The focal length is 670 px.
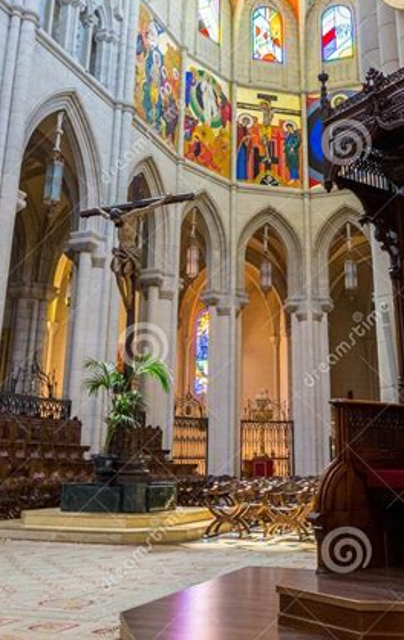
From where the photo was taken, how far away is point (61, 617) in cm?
415

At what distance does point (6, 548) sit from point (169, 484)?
8.31 feet

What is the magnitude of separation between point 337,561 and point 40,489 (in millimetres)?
7873

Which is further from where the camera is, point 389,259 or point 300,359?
point 300,359

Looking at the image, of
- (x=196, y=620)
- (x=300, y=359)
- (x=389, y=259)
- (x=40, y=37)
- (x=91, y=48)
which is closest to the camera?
(x=196, y=620)

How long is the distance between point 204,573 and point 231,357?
48.6 feet

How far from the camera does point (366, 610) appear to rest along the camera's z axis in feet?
10.2

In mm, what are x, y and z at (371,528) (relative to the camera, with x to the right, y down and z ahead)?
(1075, 1312, 4341)

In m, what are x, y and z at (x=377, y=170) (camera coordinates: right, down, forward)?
(1.46, -1.25, 5.47)

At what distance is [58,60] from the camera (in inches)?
576

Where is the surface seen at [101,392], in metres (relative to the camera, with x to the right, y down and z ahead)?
(-2.18, 1.56, 15.14)

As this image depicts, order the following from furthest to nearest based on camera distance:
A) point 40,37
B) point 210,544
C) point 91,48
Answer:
point 91,48, point 40,37, point 210,544

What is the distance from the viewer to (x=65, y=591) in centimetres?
505

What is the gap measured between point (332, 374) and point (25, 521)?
20577mm

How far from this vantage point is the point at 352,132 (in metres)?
5.24

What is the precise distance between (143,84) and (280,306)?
13.5 meters

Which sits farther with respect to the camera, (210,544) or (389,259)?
(210,544)

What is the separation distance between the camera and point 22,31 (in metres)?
13.2

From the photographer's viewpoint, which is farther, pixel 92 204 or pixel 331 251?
pixel 331 251

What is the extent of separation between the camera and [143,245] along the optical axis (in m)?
19.3

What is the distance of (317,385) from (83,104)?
1148cm

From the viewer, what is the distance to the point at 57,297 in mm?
23702

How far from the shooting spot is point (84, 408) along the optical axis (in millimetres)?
14812
